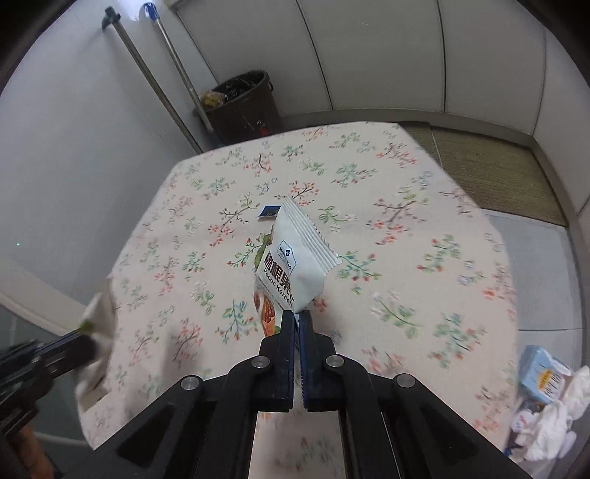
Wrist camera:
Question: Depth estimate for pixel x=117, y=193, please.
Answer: Its depth is about 42.1cm.

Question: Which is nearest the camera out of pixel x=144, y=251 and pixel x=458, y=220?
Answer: I'd say pixel x=458, y=220.

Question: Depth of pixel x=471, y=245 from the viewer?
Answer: Looks like 17.3cm.

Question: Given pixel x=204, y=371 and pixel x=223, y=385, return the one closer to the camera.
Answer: Pixel x=223, y=385, by the look of it.

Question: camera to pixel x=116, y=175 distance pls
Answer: It's about 40.4cm away.

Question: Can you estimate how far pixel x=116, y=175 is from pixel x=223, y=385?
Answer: ~59.7cm

